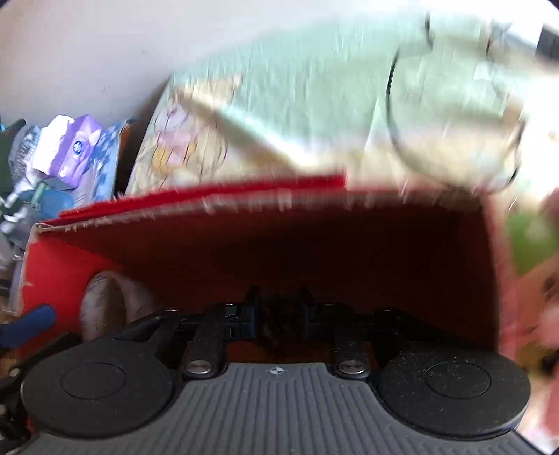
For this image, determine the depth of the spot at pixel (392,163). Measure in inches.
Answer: 8.6
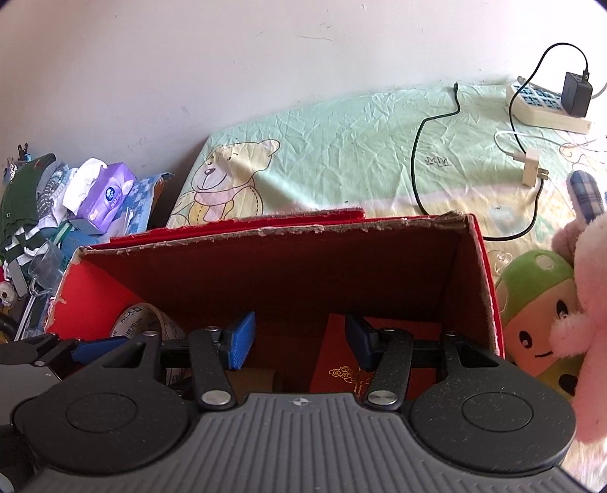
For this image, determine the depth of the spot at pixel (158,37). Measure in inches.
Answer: 13.7
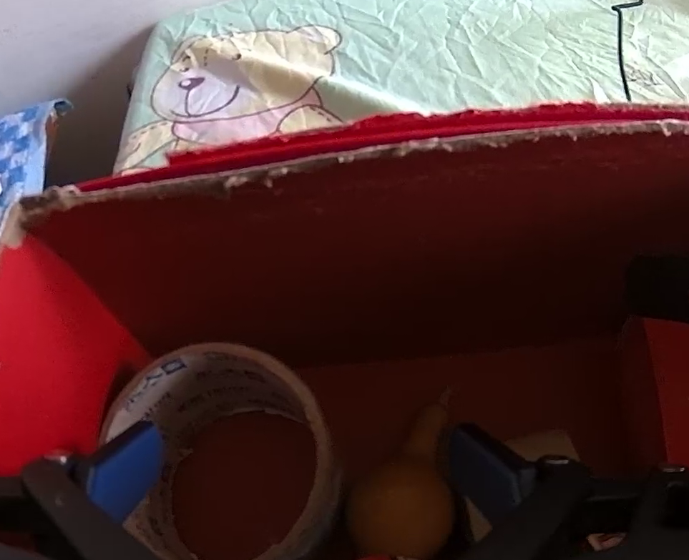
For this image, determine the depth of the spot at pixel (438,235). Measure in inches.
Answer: 6.2
